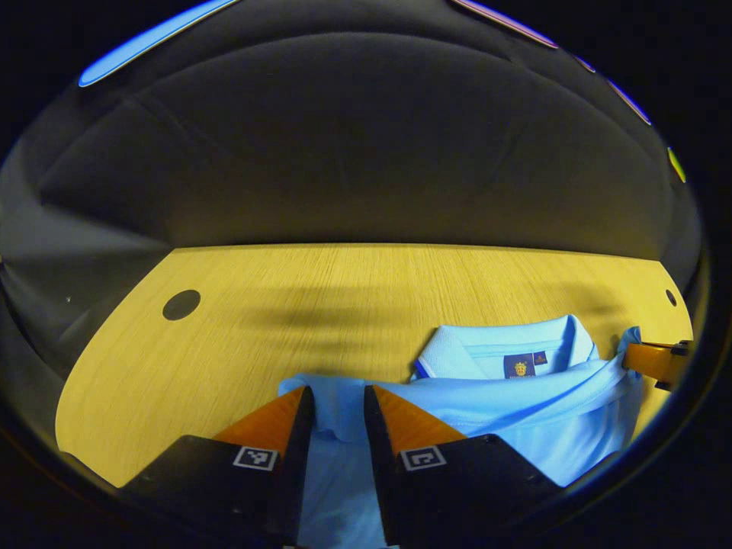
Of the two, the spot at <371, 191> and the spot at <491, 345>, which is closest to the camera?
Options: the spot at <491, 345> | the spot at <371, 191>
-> the spot at <491, 345>
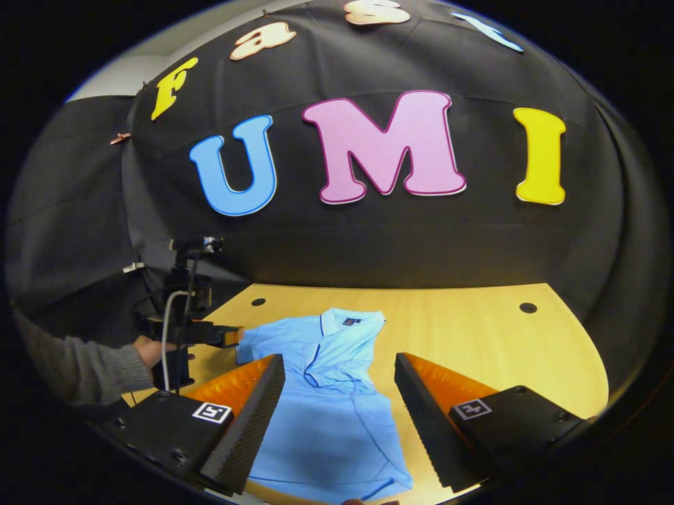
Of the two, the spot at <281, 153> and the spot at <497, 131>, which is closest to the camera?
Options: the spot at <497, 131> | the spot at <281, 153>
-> the spot at <497, 131>
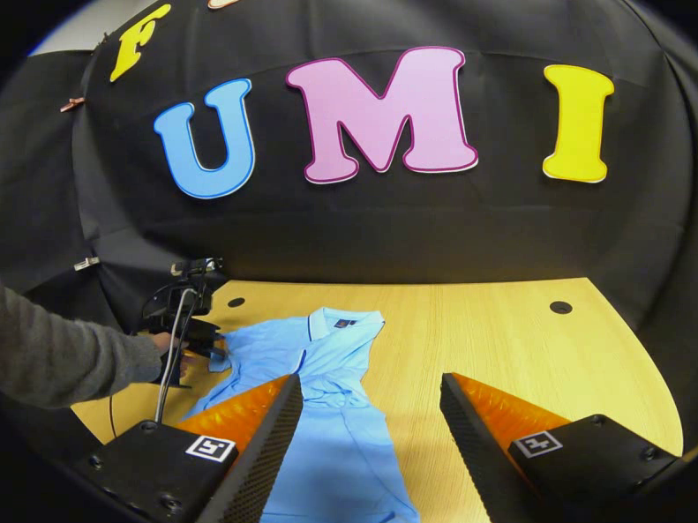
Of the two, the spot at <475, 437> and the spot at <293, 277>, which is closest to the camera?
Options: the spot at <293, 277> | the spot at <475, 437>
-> the spot at <475, 437>
